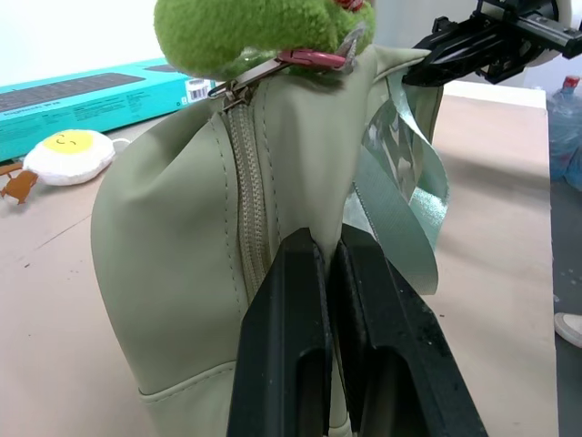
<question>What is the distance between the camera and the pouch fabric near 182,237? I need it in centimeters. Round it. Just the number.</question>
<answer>10</answer>
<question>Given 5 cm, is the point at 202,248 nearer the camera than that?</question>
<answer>No.</answer>
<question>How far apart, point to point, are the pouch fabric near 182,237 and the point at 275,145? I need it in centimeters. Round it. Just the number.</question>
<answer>4</answer>
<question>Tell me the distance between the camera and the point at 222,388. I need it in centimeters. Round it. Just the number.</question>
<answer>11</answer>
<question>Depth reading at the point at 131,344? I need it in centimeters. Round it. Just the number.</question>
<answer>11</answer>
